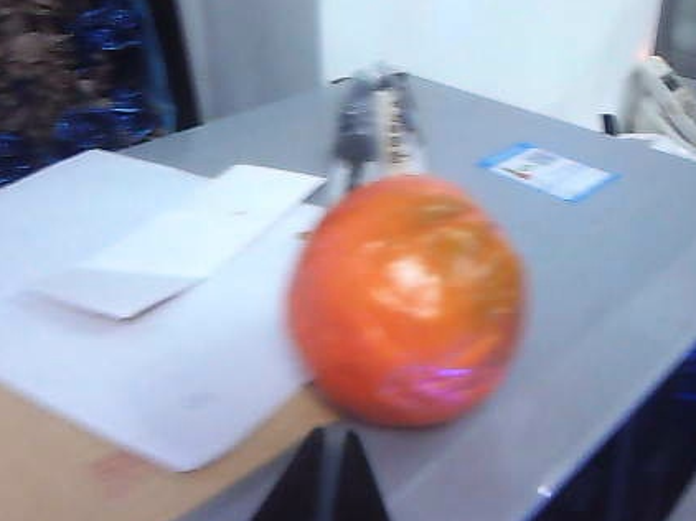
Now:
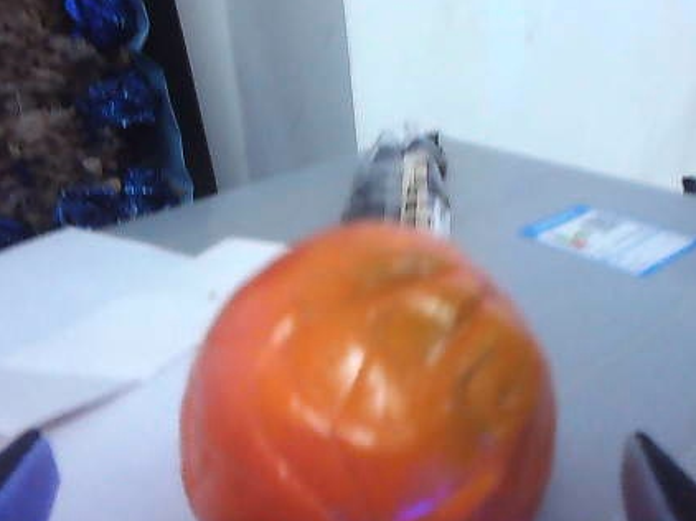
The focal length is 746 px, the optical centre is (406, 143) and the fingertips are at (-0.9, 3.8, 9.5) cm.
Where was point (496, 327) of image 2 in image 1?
[500, 248]
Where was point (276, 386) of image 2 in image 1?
[365, 283]
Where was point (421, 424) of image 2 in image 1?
[457, 305]
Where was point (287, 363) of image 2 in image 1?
[370, 270]
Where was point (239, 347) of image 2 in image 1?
[337, 259]
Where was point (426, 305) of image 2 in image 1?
[456, 234]
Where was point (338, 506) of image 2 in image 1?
[411, 351]
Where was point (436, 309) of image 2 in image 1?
[462, 236]
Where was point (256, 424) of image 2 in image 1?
[353, 305]
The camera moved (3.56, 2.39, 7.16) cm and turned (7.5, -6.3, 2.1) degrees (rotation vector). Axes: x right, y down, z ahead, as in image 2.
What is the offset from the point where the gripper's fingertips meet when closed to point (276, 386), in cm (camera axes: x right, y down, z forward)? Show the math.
In image 1: (365, 283)
Lens distortion: small
With the camera's turn undone = (365, 283) rotated by (-7.5, 6.3, -2.1) degrees = (454, 387)
Parallax in x = 454 - 276 = 178 px
Pixels from centre = 454 - 406 = 48 px
Depth = (focal length × move right - pixels from centre × move ahead) / parallax = (746 × 3.56 - 48 × 7.16) / 178 = (2655.76 - 343.68) / 178 = 2312.08 / 178 = 13.0 cm
Right of the camera = (x - centre x) × depth / focal length = (276 - 406) × 13.0 / 746 = -2.3 cm
Down from the camera = (y - centre y) × depth / focal length = (386 - 143) × 13.0 / 746 = 4.2 cm
From the fingertips = (right, down, depth) - fingertips = (-2.3, 4.2, 13.0) - (-0.9, 3.8, 9.5) = (-1.4, 0.4, 3.5) cm
Between the fingers? no
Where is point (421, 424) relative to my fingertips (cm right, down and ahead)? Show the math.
In image 1: (457, 305)
Lens distortion: small
With the camera's turn undone = (457, 305) rotated by (-7.5, 6.3, -2.1) degrees = (552, 410)
Parallax in x = 552 - 421 = 131 px
Pixels from centre = 552 - 406 = 146 px
Depth = (focal length × move right - pixels from centre × move ahead) / parallax = (746 × 3.56 - 146 × 7.16) / 131 = (2655.76 - 1045.36) / 131 = 1610.4 / 131 = 12.3 cm
Right of the camera = (x - centre x) × depth / focal length = (421 - 406) × 12.3 / 746 = 0.2 cm
Down from the camera = (y - centre y) × depth / focal length = (424 - 143) × 12.3 / 746 = 4.6 cm
From the fingertips = (right, down, depth) - fingertips = (0.2, 4.6, 12.3) - (-0.9, 3.8, 9.5) = (1.1, 0.8, 2.8) cm
Between the fingers? no
